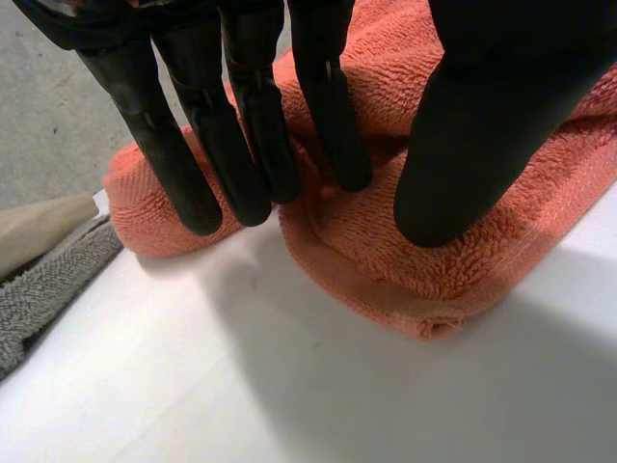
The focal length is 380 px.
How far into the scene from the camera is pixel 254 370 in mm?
122

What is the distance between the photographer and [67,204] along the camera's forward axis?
1.039 feet

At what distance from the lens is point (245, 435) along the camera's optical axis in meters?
0.107

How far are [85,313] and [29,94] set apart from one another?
0.456m

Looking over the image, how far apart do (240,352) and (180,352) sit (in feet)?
0.101

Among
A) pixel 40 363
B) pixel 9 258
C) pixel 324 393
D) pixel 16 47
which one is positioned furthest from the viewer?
pixel 16 47

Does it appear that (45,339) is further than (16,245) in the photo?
No

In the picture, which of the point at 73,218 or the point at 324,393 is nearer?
the point at 324,393

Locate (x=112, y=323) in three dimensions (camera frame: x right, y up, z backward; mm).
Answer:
(-100, -45, -191)

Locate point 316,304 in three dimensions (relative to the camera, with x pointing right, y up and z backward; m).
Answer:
(0.002, -0.024, -0.132)

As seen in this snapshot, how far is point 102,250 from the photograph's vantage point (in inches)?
10.01

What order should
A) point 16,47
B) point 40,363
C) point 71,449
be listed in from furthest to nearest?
point 16,47
point 40,363
point 71,449

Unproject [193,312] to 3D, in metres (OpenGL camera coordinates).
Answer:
(-0.050, -0.033, -0.163)

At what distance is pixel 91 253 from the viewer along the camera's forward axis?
0.820 ft

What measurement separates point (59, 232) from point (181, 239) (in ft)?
0.588

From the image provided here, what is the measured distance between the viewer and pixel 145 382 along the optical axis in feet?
0.473

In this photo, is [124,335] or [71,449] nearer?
[71,449]

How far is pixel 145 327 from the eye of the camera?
0.568 feet

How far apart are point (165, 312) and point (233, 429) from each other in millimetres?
81

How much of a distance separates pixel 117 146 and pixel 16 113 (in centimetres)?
12.6

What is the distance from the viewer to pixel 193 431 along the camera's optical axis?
11.6 centimetres

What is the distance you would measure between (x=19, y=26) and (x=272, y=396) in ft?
2.008

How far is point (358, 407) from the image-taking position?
3.85 inches
